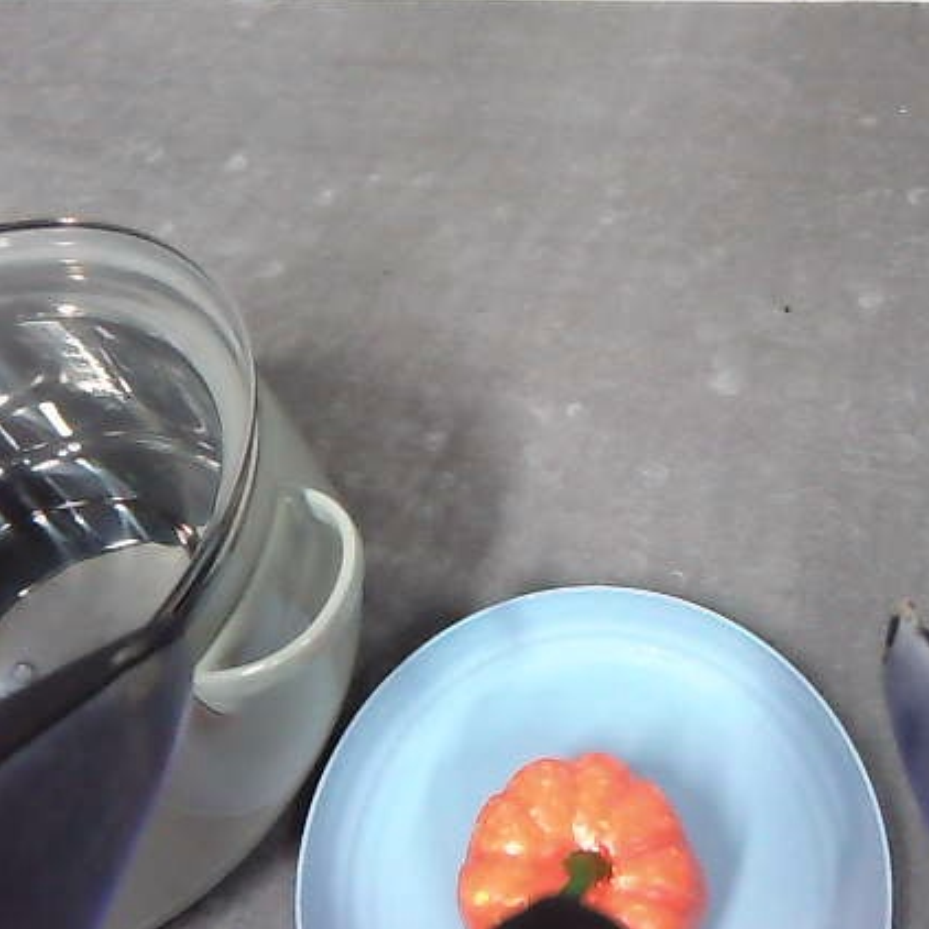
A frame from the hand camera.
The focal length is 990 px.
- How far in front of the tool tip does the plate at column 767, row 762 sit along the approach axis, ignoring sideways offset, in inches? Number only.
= 7.1
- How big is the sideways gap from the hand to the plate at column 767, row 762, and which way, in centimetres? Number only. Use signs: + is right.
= 8.3
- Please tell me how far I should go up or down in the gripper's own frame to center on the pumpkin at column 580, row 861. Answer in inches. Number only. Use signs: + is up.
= -6.0
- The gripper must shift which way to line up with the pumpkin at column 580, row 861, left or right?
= right
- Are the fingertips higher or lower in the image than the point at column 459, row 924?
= higher
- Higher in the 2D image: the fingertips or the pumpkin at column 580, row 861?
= the fingertips
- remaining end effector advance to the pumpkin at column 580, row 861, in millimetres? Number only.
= 119
